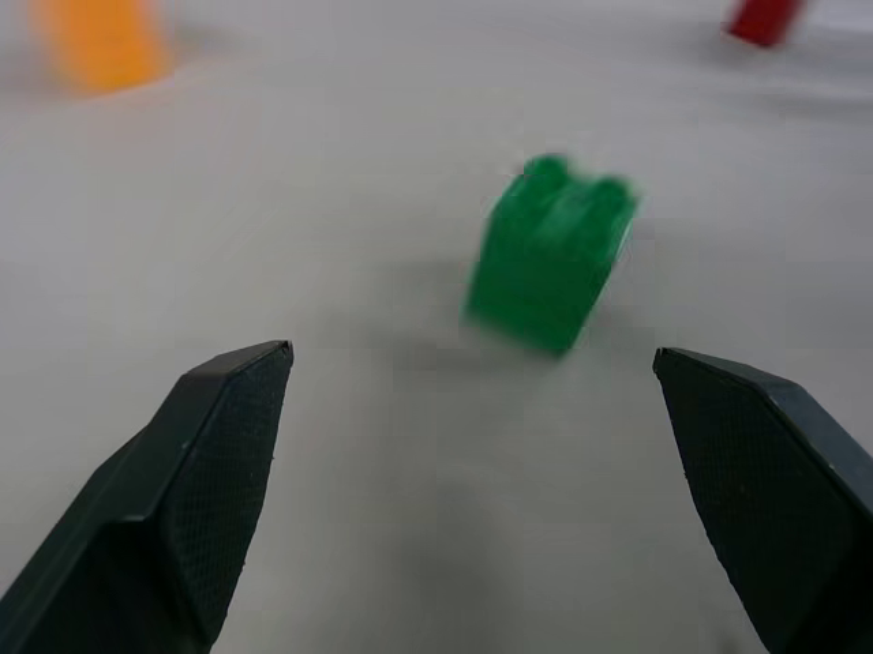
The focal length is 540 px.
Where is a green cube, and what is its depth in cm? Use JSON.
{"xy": [549, 251], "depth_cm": 13.0}
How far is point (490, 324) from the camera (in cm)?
15.0
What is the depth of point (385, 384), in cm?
13.0
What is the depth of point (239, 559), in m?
0.072
